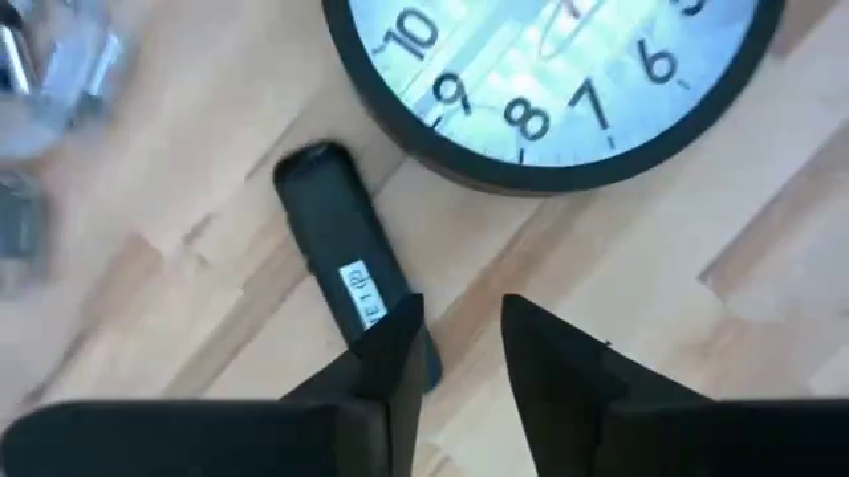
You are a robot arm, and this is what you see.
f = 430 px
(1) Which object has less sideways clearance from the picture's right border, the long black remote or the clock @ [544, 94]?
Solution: The clock.
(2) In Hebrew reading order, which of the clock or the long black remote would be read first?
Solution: The clock.
